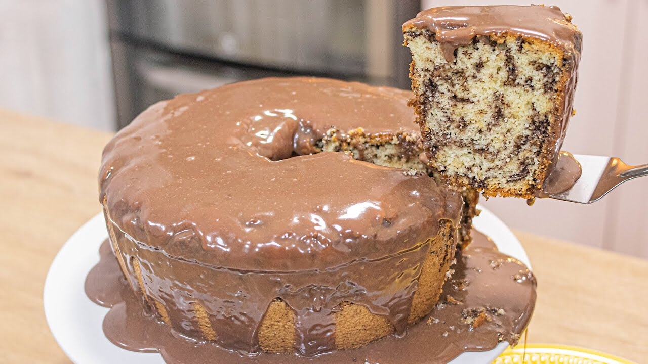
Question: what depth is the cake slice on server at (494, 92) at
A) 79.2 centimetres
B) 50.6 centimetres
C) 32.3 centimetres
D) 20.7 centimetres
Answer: B

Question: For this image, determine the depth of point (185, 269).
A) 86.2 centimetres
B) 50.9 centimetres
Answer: B

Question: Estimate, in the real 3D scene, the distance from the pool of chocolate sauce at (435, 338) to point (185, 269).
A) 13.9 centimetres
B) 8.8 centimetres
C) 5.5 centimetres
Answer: A

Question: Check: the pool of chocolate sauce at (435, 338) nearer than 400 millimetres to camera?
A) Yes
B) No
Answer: B

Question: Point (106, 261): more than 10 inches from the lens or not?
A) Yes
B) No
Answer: A

